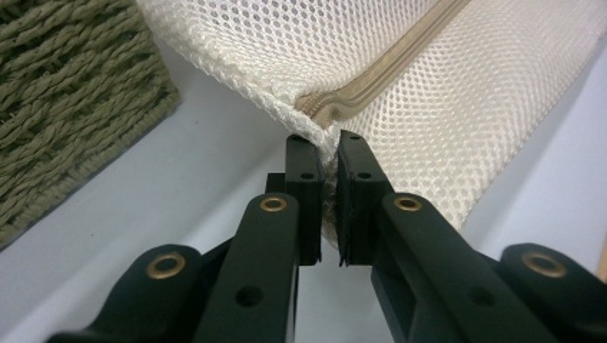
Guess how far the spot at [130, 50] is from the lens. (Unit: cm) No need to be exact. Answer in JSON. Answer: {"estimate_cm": 12}
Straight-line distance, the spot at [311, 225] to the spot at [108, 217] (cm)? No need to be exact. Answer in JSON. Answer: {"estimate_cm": 10}
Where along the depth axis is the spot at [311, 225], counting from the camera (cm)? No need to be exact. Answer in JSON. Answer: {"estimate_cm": 8}
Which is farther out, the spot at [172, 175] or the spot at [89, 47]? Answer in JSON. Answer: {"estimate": "spot at [172, 175]"}
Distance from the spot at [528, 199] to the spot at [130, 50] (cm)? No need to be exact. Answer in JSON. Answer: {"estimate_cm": 19}
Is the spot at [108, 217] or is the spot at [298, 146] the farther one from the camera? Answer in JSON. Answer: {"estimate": "spot at [108, 217]"}
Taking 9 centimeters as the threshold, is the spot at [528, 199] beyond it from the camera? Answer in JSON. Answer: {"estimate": true}
